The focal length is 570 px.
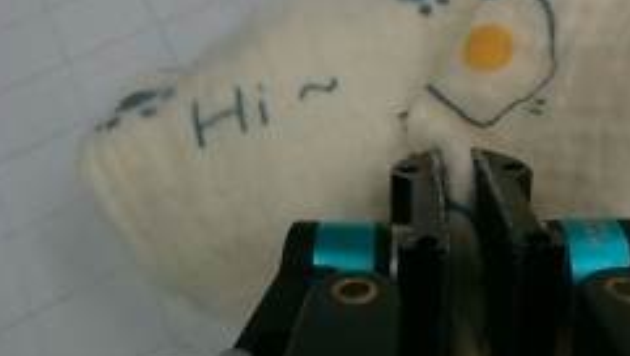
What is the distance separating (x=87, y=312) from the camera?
12.3 centimetres

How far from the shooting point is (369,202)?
104 millimetres

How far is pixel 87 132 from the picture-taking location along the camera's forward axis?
142 millimetres

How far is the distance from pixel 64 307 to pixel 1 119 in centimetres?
5.3

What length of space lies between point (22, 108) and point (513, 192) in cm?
12.1

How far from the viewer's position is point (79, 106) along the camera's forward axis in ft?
0.48

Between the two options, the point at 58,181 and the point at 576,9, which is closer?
the point at 576,9

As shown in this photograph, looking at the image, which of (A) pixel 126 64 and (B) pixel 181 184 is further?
(A) pixel 126 64

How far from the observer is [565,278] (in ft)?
0.24

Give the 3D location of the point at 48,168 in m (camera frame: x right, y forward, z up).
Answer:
(-0.060, 0.141, 0.002)

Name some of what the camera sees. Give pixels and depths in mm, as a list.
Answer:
- cloth [628,35]: 102 mm

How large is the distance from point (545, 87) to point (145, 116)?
0.265 feet

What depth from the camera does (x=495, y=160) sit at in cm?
9.4

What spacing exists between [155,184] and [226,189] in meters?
0.01

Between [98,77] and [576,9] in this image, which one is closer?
[576,9]

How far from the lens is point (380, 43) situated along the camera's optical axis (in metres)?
0.12

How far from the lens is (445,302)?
75 millimetres

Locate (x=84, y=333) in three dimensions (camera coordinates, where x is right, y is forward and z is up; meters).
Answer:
(-0.046, 0.122, -0.031)
